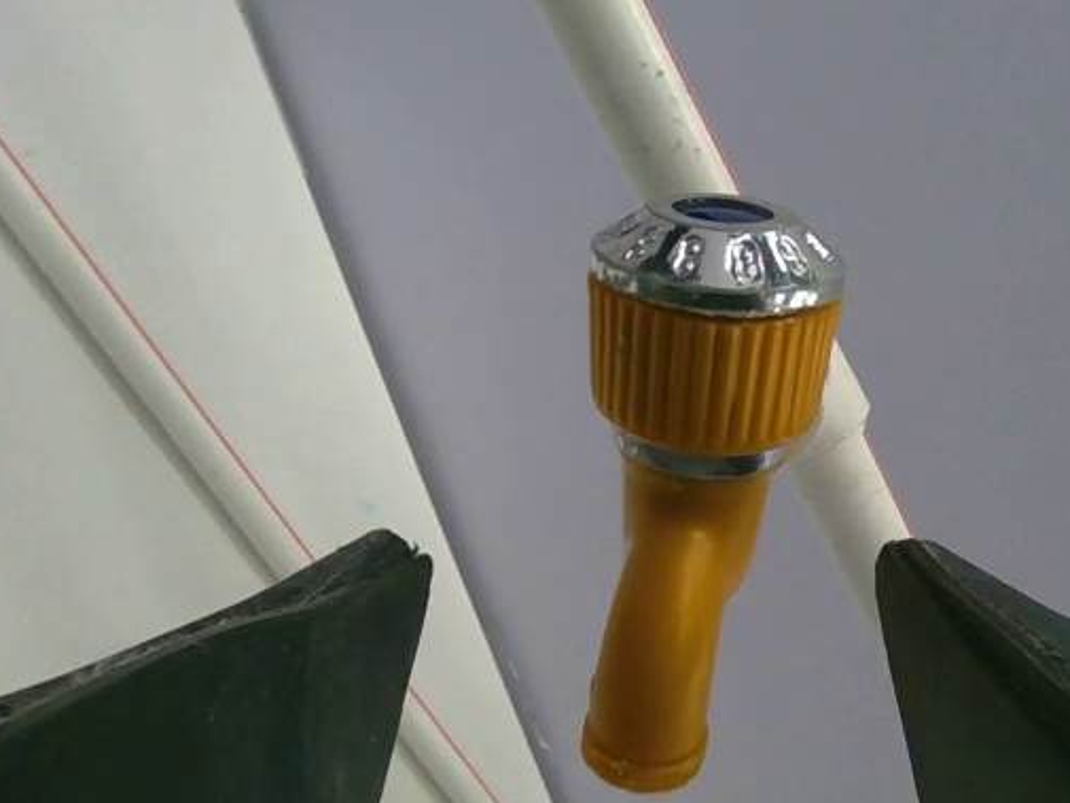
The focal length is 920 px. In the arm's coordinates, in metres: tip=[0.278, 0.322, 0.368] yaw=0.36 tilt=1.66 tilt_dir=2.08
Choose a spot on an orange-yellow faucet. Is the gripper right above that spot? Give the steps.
Orange-yellow faucet: pixel (689, 554)
Spot straight below the gripper: (649, 544)
Error right in the picture ~ -0.005 m (measured in the arm's xy plane; from this camera angle, the point appears right of the landing spot)
Error up in the picture ~ -0.010 m
Picture right, in the arm's axes = (cos(yaw), sin(yaw)) = (cos(0.36), sin(0.36)) = (0.936, 0.352)
Picture up, in the arm's axes = (-sin(yaw), cos(yaw)) = (-0.352, 0.936)
Move = error right * picture right + error up * picture up = -0.005 * (0.936, 0.352) + (-0.010) * (-0.352, 0.936) = (-0.001, -0.011) m
New position = tip + move = (0.278, 0.322) + (-0.001, -0.011) = (0.277, 0.311) m
Length of the move = sqrt((-0.001)**2 + (-0.011)**2) = 0.011 m
Lined up (within 0.02 m)? 0.011 < 0.02, so yes
